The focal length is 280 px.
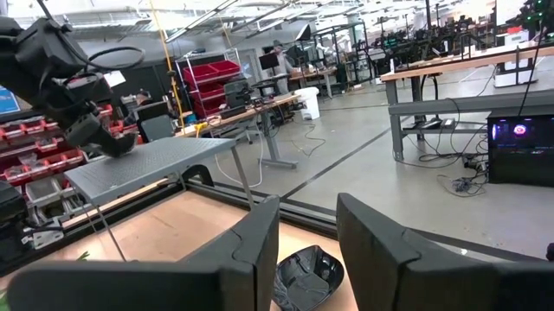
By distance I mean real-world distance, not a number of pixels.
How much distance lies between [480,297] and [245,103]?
11.026 ft

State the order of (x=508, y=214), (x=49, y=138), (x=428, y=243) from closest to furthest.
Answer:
(x=428, y=243) → (x=508, y=214) → (x=49, y=138)

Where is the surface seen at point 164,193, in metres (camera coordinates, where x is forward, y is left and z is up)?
(0.744, 0.303, -0.099)

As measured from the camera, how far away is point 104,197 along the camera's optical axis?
0.36 m

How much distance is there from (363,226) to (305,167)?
3043mm

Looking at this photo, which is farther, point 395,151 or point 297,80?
point 297,80

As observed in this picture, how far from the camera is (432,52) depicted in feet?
7.86

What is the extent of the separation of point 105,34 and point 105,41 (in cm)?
10.0

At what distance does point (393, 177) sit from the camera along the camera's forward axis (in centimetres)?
241.1

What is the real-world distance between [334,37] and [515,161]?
3.78 meters

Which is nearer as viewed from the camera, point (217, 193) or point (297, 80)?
point (217, 193)

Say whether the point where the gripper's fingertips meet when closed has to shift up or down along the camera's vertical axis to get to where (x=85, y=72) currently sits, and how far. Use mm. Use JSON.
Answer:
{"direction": "up", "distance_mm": 166}

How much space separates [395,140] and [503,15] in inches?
50.16

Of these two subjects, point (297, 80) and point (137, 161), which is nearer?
point (137, 161)

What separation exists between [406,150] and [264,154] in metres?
1.70

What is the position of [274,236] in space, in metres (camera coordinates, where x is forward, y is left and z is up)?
(0.087, 0.001, -0.025)

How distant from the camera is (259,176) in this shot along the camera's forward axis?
3153mm

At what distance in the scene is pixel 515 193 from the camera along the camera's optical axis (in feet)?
5.81

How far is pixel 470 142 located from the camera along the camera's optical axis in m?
2.52

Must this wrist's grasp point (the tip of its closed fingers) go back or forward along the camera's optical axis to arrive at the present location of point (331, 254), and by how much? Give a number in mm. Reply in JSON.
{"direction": "forward", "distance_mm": 266}

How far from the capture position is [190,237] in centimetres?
51.9

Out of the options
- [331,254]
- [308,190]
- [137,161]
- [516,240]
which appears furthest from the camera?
[308,190]

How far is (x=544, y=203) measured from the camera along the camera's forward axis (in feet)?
5.31

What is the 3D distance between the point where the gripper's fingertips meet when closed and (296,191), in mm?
2512

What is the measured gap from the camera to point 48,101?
17.62 inches

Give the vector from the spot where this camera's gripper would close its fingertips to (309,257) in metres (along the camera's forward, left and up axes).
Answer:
(0.231, -0.028, -0.104)

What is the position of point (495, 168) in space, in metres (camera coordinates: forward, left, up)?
(1.943, -1.530, -0.078)
